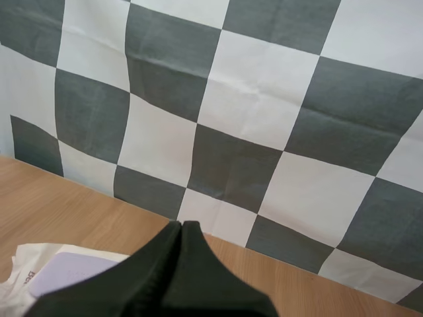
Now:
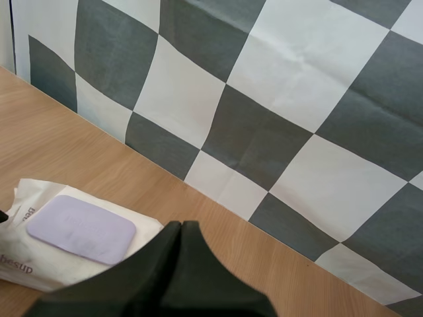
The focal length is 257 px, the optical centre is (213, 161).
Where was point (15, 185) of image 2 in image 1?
[12, 254]
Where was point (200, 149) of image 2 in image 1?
[186, 187]
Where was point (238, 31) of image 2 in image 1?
[198, 78]
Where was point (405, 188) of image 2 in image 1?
[375, 183]
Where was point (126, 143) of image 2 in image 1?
[115, 196]
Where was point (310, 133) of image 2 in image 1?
[280, 151]
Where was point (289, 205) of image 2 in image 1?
[279, 223]
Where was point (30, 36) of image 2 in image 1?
[11, 116]
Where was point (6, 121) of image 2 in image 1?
out of view
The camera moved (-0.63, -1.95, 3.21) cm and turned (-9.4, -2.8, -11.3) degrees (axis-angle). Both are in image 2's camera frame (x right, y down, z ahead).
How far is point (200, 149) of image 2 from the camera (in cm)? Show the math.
Same point in image 1: (186, 187)
Lens distortion: small
Without the rotation = (186, 187) rotated by (9.4, 2.8, 11.3) degrees = (198, 140)
Shift in y = 140 - 149 = -9 px, too small to triangulate
Depth ~ 50.8 cm
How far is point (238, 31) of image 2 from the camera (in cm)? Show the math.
Same point in image 1: (198, 78)
Lens distortion: small
Without the rotation = (198, 78) rotated by (9.4, 2.8, 11.3) degrees = (232, 28)
Shift in x = 232 - 238 = -6 px, too small to triangulate
Depth ~ 36.3 cm
